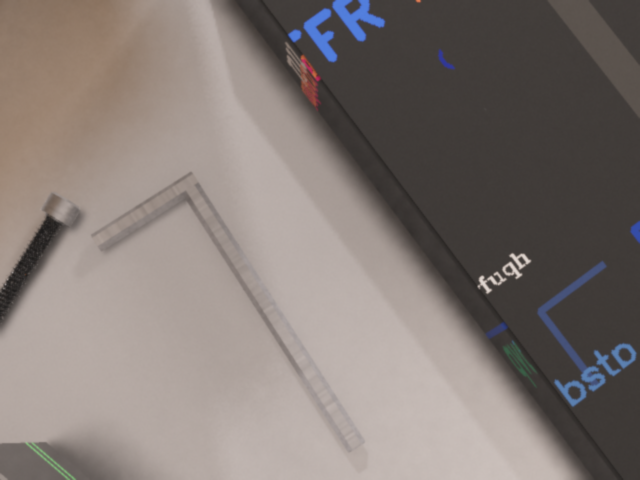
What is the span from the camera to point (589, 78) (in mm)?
360

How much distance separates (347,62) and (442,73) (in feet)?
0.079

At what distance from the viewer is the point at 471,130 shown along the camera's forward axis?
0.358 meters

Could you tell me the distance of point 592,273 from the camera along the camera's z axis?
0.353 meters

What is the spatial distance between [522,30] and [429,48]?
24mm

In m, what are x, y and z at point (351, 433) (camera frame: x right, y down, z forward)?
(0.008, 0.051, 0.378)

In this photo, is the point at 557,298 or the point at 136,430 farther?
the point at 136,430

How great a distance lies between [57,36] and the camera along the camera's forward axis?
15.67 inches

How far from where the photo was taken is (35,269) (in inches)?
15.32

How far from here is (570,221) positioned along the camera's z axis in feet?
1.164

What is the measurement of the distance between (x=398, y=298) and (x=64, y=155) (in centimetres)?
10.0

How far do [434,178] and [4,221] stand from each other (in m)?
0.120

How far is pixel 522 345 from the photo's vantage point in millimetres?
351

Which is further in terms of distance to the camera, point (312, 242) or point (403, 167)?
point (312, 242)

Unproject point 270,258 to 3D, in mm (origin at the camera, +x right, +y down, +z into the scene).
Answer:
(-14, 5, 389)

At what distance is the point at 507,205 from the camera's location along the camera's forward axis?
355 mm
